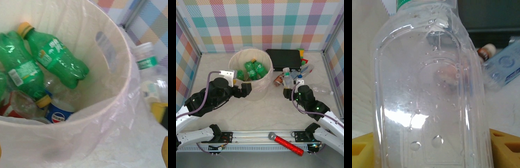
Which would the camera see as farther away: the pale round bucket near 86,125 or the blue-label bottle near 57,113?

I think the blue-label bottle.

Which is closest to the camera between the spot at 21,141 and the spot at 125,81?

That's the spot at 21,141.

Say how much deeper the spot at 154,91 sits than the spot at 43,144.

Close to 19.5 cm.

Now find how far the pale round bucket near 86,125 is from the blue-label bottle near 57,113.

Straight line: 20.0 cm.

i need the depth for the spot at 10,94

Roughly 28.4 cm from the viewpoint.

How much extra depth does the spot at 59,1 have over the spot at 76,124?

15.7 cm, approximately.

